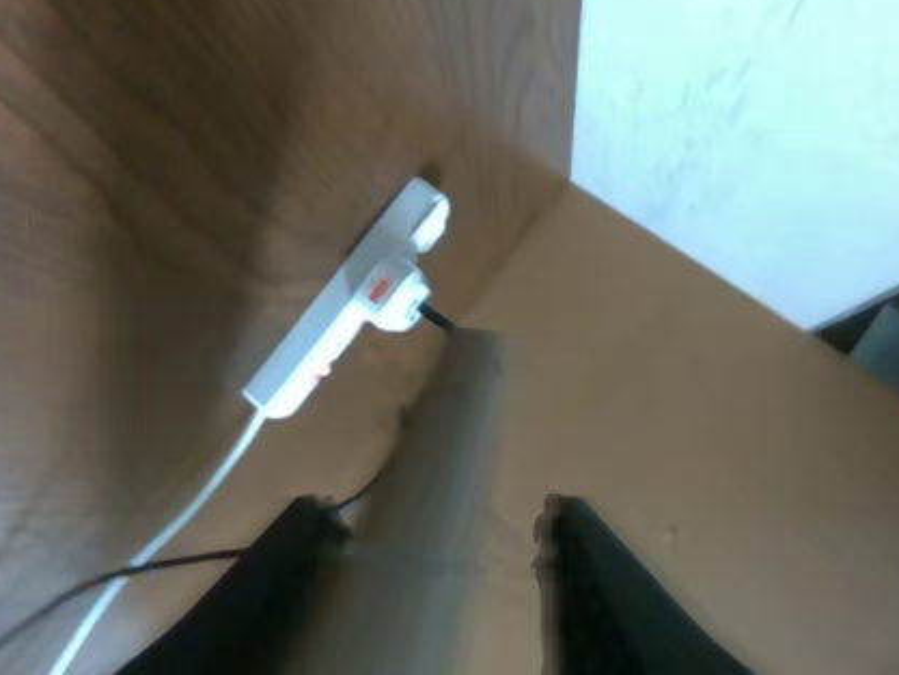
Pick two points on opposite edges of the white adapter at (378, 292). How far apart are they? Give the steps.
Real size ≈ 19.9 cm
Endpoints: (281, 416), (447, 206)
Apparent size = sqrt((447 - 281)^2 + (416 - 206)^2) = 268 px
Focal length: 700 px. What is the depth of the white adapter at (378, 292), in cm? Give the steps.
Distance from the camera = focal length * real size / apparent size = 700 * 19.9 / 268 = 52.0 cm
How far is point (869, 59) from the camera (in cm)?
43.3
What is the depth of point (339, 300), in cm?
50.0
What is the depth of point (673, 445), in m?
0.84
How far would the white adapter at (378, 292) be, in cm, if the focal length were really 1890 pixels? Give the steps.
Distance from the camera = focal length * real size / apparent size = 1890 * 19.9 / 268 = 140.3 cm
